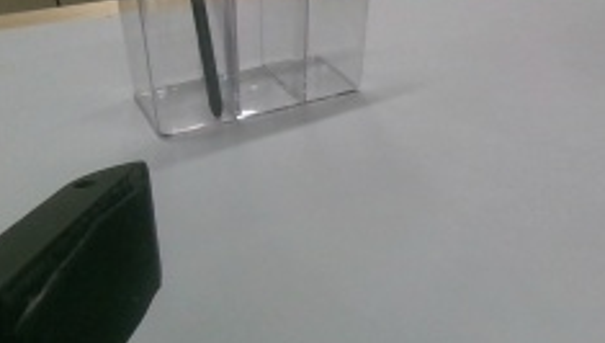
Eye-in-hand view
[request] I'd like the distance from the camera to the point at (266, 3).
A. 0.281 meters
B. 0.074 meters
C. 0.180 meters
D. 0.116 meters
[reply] A. 0.281 meters
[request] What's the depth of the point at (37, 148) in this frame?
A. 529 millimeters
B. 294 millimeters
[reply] B. 294 millimeters
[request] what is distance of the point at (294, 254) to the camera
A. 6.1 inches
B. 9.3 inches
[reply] B. 9.3 inches
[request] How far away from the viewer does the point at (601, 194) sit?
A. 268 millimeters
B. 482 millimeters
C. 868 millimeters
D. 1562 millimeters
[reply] A. 268 millimeters
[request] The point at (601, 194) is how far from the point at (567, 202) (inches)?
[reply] 0.8 inches
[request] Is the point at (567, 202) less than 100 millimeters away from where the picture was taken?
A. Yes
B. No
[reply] B. No
